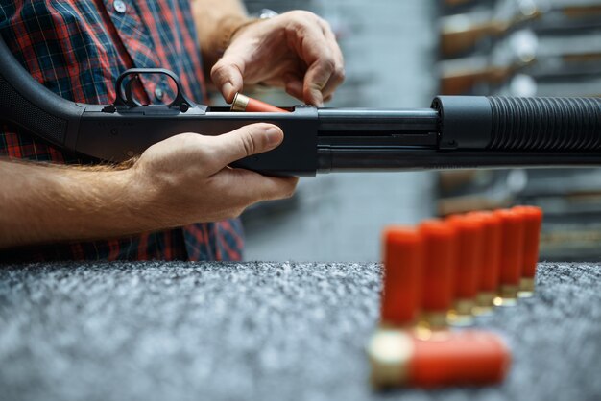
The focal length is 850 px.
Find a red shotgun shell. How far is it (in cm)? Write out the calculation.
Position in the image: (437, 359)
Edges: (370, 359), (510, 359)
Size in the image = 510 − 370 = 140 px
Real size ≈ 5.8 cm
Distance from the camera = focal length × real size / size in the image = 850 × 5.8 / 140 = 35.2 cm
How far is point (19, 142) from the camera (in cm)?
50.8
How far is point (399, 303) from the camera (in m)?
0.376
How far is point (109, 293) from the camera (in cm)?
42.5
